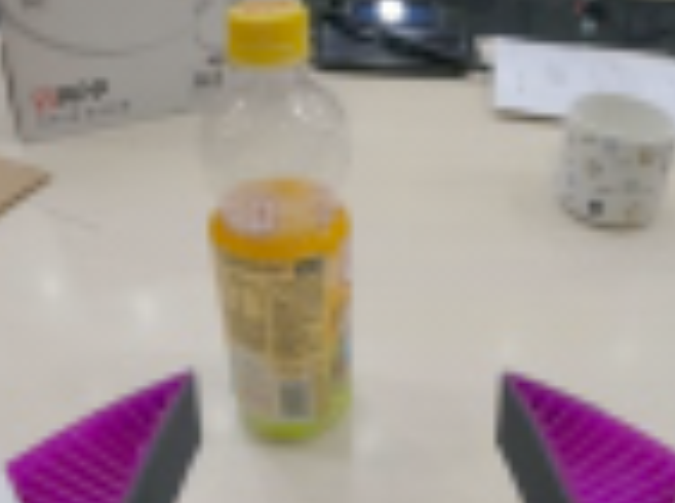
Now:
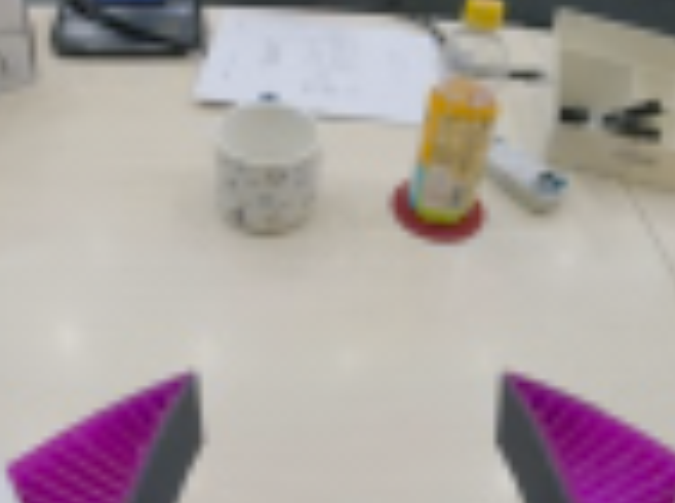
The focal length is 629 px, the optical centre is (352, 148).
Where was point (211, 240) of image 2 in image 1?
[564, 234]
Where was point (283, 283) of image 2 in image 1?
[652, 275]
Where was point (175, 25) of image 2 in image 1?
[451, 45]
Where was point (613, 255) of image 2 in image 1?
out of view
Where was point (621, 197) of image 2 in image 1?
out of view
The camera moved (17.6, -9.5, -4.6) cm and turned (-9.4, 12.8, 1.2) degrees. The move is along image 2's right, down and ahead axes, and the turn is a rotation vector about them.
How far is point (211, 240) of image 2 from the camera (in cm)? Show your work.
Match in image 1: (564, 234)
Lens distortion: too large to triangulate
Depth ≈ 53.3 cm
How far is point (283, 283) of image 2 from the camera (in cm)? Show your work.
Match in image 1: (652, 275)
Lens distortion: too large to triangulate
Depth ≈ 50.3 cm
